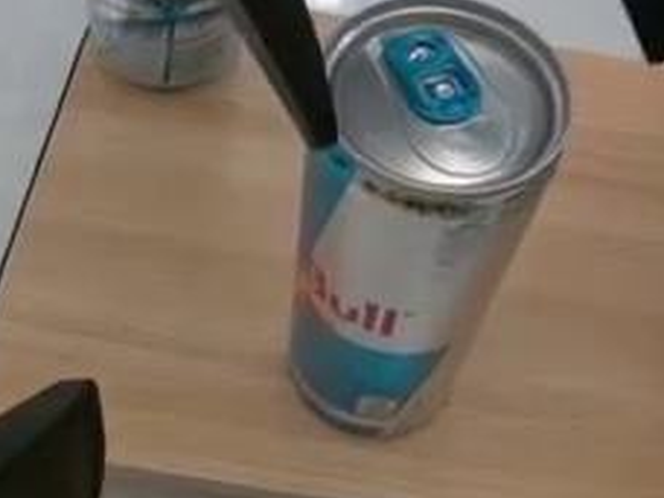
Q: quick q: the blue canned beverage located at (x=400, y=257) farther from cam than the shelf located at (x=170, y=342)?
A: Nope
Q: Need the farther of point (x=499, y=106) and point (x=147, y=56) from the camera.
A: Point (x=147, y=56)
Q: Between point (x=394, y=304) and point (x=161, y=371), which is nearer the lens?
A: Point (x=394, y=304)
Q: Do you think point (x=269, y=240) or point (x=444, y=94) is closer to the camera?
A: Point (x=444, y=94)
